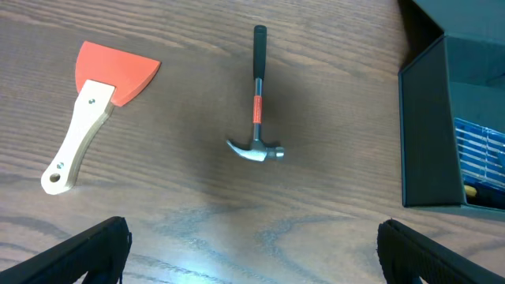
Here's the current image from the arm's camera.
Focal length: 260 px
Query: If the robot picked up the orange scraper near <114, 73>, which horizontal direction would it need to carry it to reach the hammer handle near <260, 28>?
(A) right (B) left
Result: A
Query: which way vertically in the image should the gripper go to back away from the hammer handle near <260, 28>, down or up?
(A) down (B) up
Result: A
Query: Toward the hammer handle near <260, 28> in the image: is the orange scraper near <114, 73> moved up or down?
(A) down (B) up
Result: B
